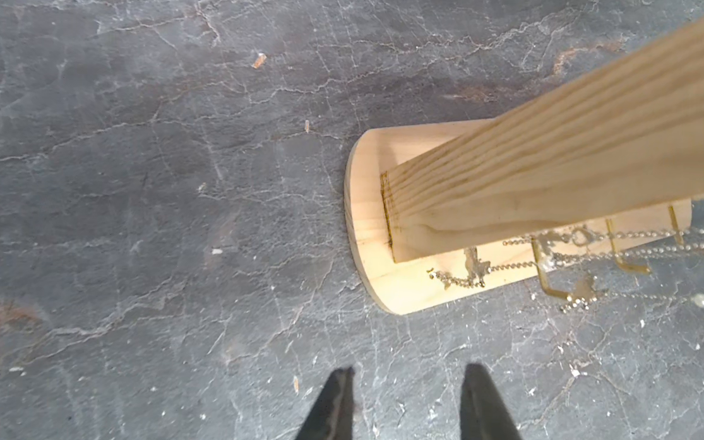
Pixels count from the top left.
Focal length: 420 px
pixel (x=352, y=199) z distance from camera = 210 millimeters.
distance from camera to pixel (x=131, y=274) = 191 millimeters.
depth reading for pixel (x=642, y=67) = 72 millimeters.
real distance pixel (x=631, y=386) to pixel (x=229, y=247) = 246 millimeters.
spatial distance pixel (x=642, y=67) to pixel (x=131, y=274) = 192 millimeters.
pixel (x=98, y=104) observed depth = 193 millimeters.
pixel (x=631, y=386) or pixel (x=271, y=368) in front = Pixel (x=271, y=368).
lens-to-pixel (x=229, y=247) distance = 201 millimeters.
